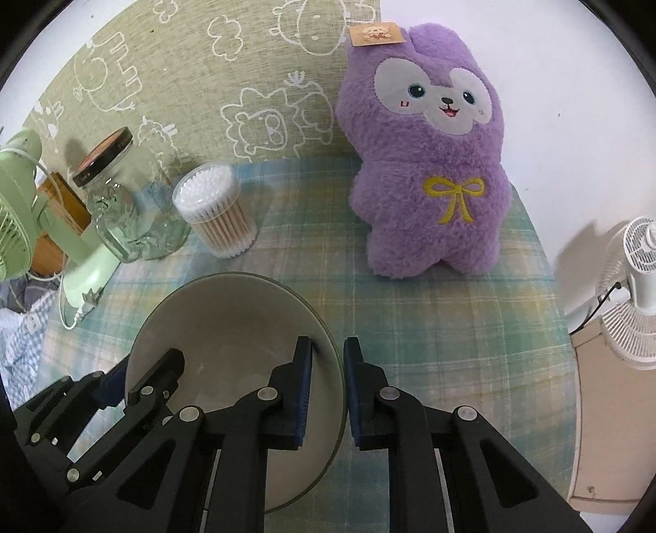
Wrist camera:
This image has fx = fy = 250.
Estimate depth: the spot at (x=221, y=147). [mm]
266 mm
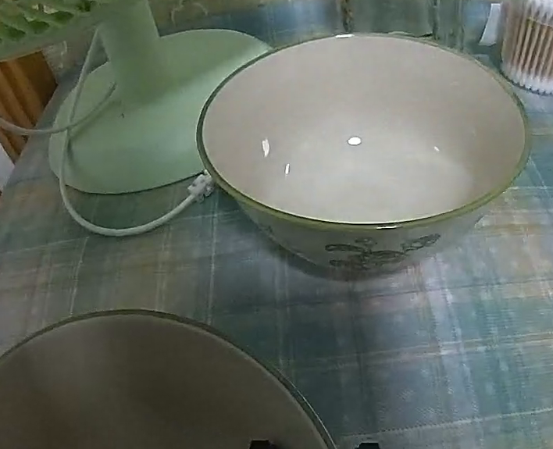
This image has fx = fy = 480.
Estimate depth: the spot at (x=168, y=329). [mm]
122 mm
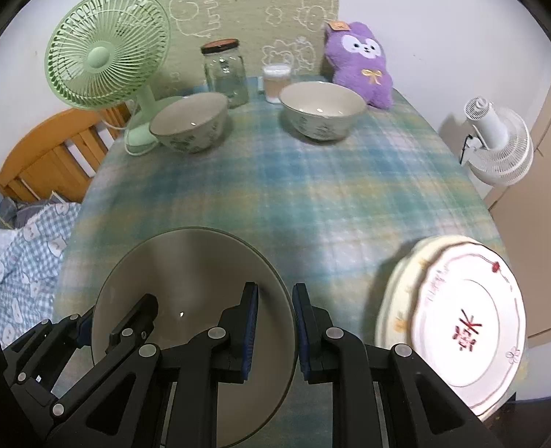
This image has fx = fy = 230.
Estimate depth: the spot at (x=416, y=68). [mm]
429 mm
